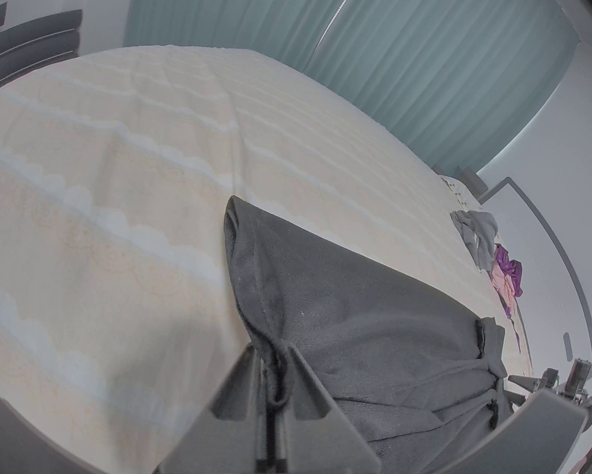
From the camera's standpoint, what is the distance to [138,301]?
0.073 meters

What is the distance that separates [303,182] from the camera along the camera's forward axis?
20.3 cm

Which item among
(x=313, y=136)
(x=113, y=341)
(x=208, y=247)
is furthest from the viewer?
(x=313, y=136)

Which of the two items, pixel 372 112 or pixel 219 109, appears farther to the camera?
pixel 372 112

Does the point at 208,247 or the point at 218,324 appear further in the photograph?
the point at 208,247

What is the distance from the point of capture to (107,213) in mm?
83

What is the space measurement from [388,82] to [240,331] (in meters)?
1.660

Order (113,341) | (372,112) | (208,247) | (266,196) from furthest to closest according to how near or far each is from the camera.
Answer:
1. (372,112)
2. (266,196)
3. (208,247)
4. (113,341)

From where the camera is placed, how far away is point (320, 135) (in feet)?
1.068

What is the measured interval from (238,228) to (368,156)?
1.255 ft

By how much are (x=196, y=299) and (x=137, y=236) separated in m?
0.049

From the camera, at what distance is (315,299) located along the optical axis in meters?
0.127

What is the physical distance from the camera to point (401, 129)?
1.335m

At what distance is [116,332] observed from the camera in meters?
0.060

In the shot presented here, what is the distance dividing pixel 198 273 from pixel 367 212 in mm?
210

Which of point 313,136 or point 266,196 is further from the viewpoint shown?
point 313,136

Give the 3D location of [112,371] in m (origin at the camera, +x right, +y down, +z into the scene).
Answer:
(-0.077, 0.058, 0.051)

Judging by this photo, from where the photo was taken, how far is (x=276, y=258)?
130 millimetres

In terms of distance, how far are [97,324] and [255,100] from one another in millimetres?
353

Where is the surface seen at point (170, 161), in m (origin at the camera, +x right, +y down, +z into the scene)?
(-0.094, -0.059, 0.126)

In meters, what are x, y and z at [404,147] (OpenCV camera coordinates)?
(0.614, -0.499, 0.991)

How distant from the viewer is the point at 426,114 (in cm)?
120.5

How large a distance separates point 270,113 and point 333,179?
153mm
